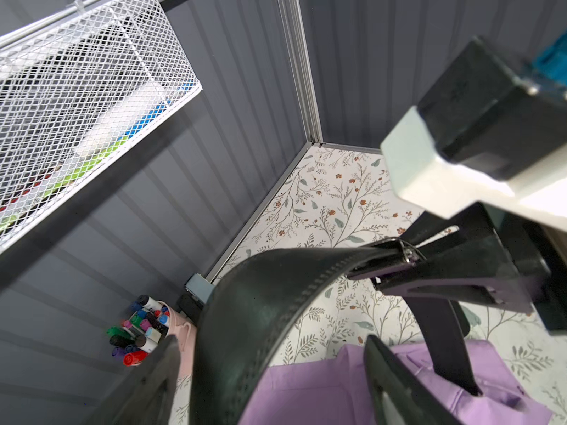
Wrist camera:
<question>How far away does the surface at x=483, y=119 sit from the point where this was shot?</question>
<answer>The distance from the camera to the surface at x=483, y=119 is 0.068 m.</answer>
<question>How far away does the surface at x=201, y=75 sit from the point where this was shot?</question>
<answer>The distance from the camera to the surface at x=201, y=75 is 0.447 m.</answer>
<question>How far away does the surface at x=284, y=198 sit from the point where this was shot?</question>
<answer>The distance from the camera to the surface at x=284, y=198 is 0.649 m.</answer>
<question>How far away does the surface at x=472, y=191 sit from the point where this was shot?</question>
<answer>The distance from the camera to the surface at x=472, y=191 is 0.086 m.</answer>
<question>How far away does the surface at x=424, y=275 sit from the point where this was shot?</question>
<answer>The distance from the camera to the surface at x=424, y=275 is 0.147 m.</answer>
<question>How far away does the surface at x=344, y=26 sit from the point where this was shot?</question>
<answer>The distance from the camera to the surface at x=344, y=26 is 0.554 m.</answer>
